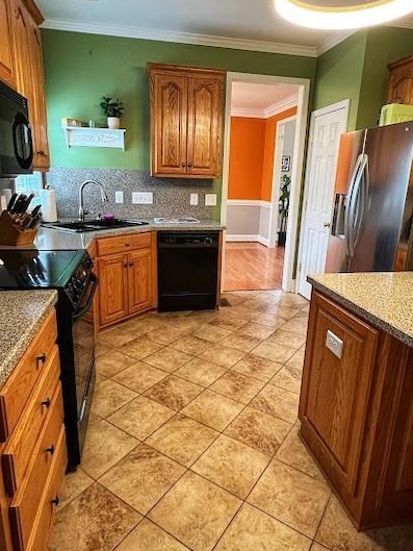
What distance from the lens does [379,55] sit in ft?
10.0

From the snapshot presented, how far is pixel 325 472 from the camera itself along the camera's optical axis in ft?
5.48

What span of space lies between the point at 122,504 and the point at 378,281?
1.48m

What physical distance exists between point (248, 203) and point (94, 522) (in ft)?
21.4

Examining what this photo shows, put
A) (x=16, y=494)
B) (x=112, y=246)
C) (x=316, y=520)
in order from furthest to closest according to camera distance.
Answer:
1. (x=112, y=246)
2. (x=316, y=520)
3. (x=16, y=494)

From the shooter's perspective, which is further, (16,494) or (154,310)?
(154,310)

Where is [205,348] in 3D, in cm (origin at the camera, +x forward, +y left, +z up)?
(283, 1, -58)

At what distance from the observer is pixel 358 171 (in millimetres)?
2845

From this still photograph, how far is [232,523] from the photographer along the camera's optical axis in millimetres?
1438

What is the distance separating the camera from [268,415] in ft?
6.82

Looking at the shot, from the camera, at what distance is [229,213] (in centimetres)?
734

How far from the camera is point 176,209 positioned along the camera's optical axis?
150 inches

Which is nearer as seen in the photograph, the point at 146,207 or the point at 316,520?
the point at 316,520

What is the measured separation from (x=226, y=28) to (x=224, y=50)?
0.95 feet

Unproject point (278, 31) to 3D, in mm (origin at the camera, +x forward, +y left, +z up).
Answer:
(3292, -680, 2313)

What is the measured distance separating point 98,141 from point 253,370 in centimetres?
258

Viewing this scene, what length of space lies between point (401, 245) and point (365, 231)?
341 millimetres

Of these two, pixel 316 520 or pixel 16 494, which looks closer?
pixel 16 494

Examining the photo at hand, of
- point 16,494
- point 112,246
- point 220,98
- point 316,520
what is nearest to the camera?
point 16,494

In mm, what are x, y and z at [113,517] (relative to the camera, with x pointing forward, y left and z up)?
(1449, 376, -977)

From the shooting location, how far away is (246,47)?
3569 mm

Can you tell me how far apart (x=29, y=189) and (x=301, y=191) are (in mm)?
2902

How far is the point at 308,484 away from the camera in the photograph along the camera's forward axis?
64.0 inches
